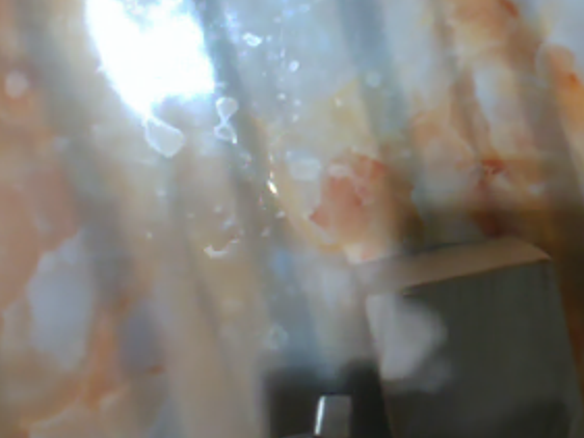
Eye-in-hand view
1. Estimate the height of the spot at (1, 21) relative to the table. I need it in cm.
0.0
